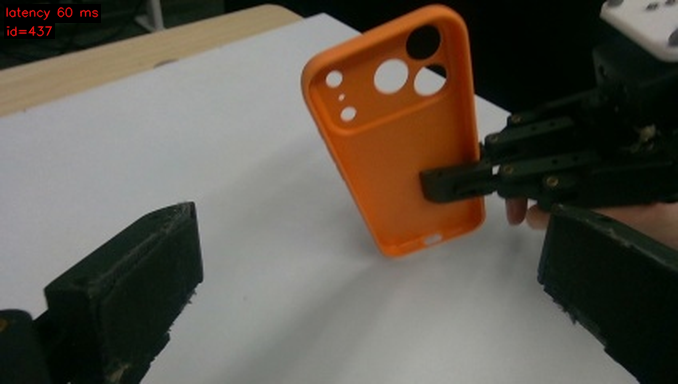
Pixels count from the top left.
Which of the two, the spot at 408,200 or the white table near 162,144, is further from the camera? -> The more distant is the white table near 162,144.
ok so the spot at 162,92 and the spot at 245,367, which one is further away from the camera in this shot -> The spot at 162,92 is the farther one.
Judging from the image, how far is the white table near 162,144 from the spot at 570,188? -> Just about 0.287 metres.
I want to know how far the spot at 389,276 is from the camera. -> About 0.252 metres.
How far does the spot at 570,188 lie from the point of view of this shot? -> It's about 0.173 metres away.
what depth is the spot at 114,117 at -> Close to 0.292 metres.
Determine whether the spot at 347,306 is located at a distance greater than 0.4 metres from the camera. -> no
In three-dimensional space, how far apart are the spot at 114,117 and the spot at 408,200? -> Just about 0.255 metres.
